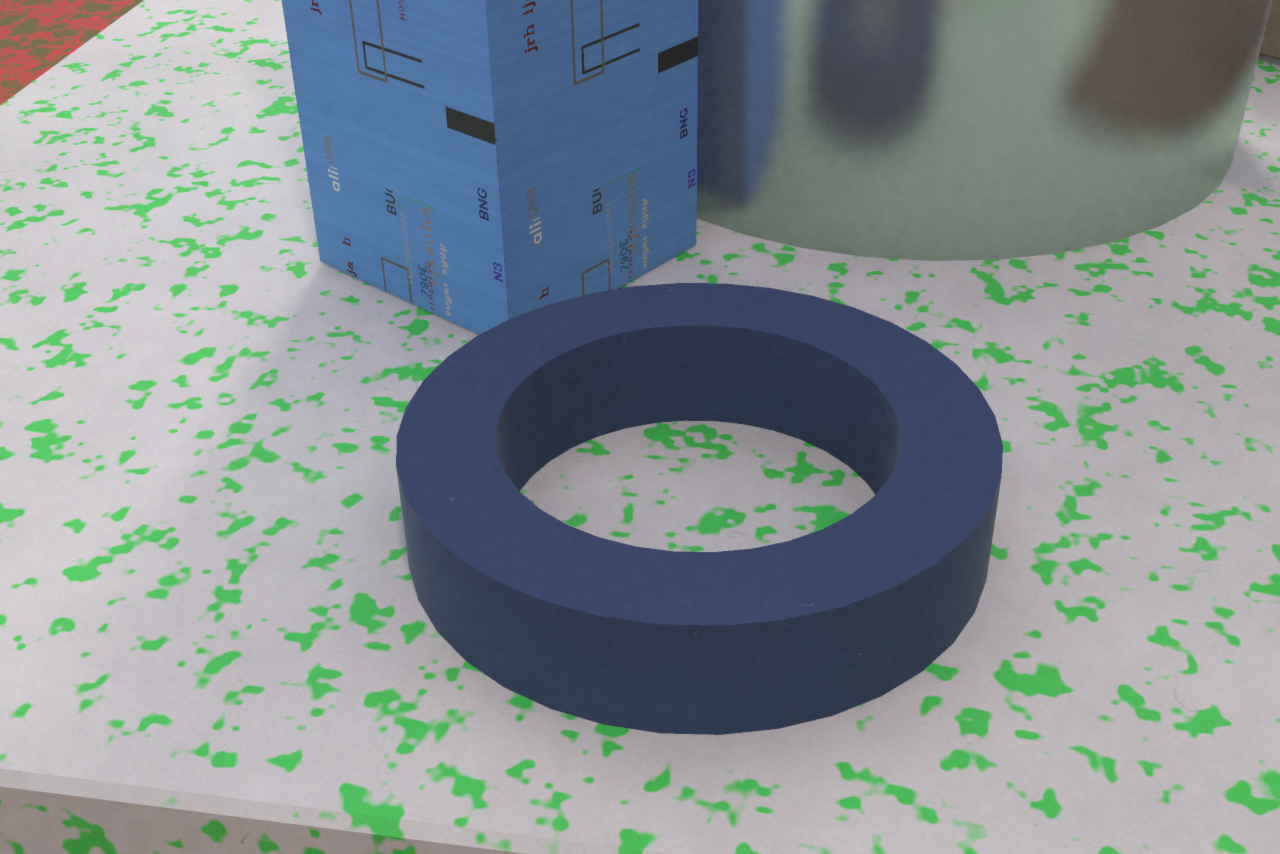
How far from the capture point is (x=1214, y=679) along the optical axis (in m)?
0.261

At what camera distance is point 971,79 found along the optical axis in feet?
1.188

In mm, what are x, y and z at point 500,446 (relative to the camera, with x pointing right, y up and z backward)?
(-27, -4, -292)

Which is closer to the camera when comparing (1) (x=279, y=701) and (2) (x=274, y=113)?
(1) (x=279, y=701)

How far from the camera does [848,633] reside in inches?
9.69

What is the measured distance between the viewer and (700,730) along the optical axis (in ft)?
0.826

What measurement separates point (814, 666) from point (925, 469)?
0.046 meters

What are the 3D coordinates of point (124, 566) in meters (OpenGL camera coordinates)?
(-0.099, -0.027, -0.292)

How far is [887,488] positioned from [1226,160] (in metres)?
0.213

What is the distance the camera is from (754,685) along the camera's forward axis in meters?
0.247

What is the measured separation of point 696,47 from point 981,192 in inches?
3.15

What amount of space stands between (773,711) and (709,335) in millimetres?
95

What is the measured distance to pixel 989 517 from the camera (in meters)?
0.266

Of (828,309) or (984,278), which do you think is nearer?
(828,309)

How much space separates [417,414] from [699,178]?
0.144 metres

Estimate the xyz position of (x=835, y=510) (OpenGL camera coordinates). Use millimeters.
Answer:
(39, -17, -303)

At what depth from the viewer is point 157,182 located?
438 millimetres

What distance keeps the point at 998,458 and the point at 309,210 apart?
22.4cm

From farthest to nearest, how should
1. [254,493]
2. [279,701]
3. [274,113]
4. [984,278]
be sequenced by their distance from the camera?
[274,113]
[984,278]
[254,493]
[279,701]

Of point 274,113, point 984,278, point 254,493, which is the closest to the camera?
point 254,493

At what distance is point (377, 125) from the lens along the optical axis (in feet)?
1.155

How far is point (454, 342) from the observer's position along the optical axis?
1.181 ft

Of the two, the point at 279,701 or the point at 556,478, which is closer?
the point at 279,701
